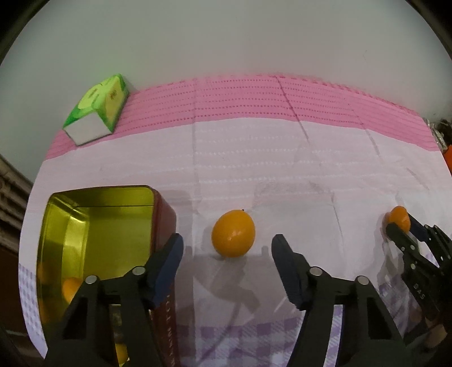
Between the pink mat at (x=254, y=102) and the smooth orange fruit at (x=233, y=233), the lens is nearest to the smooth orange fruit.
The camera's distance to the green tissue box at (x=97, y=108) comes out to 0.192 m.
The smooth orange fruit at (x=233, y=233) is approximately 0.036 m in width.
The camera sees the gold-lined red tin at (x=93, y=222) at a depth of 0.167 m.
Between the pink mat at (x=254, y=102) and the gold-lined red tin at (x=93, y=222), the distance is 0.291 m.
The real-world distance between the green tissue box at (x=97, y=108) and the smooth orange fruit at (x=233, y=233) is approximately 0.268 m.
